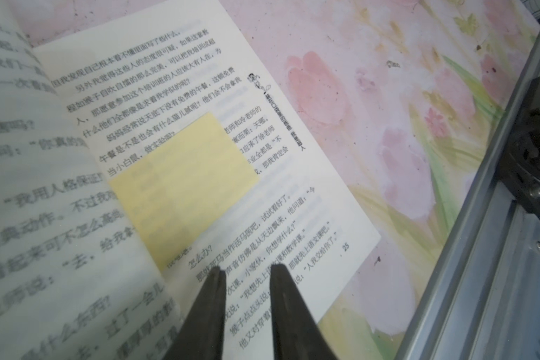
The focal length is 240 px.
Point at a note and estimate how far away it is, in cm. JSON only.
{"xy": [183, 176], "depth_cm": 13.7}
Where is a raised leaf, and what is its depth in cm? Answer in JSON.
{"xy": [6, 194], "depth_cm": 7.5}
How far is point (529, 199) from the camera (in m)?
0.228
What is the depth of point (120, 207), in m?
0.103
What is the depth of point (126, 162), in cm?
13.0
